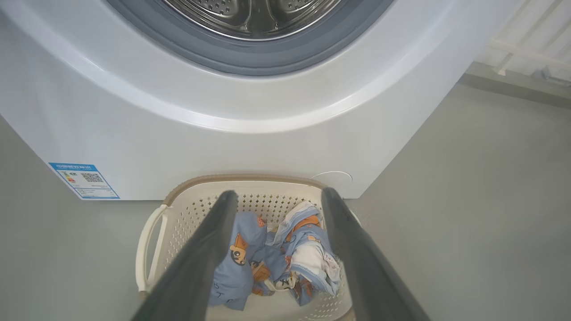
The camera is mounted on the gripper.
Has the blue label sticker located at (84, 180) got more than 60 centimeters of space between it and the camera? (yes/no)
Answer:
no
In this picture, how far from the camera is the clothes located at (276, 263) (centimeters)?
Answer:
Somewhere near 39.1 centimeters.
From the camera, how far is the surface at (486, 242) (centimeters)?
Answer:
It's about 55.9 centimeters away.
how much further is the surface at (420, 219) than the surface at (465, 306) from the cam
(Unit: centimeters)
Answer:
12.7 centimeters behind.
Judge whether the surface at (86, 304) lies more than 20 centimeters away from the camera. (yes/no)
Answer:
yes
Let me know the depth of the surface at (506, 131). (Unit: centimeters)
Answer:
Roughly 98.7 centimeters from the viewpoint.
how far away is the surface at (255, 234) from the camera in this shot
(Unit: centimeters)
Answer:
Somewhere near 37.5 centimeters.
